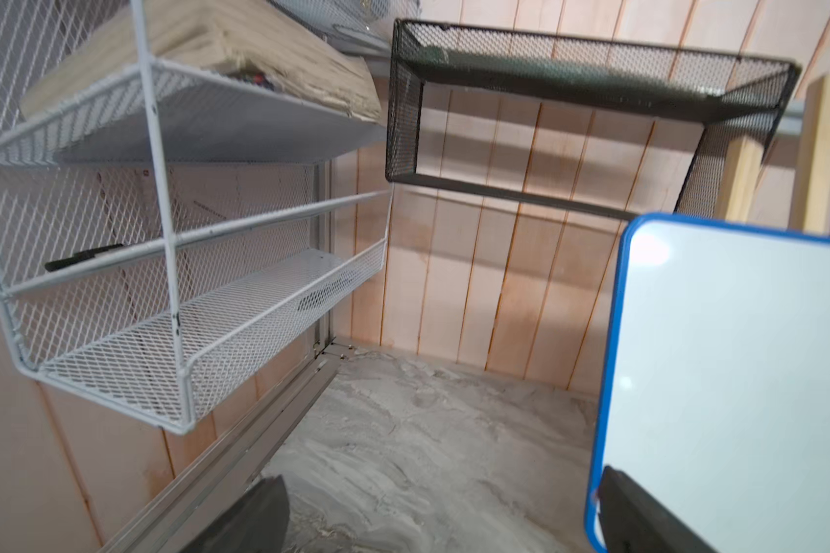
measured fingertip distance to the whiteboard at x=769, y=380 (inches) = 8
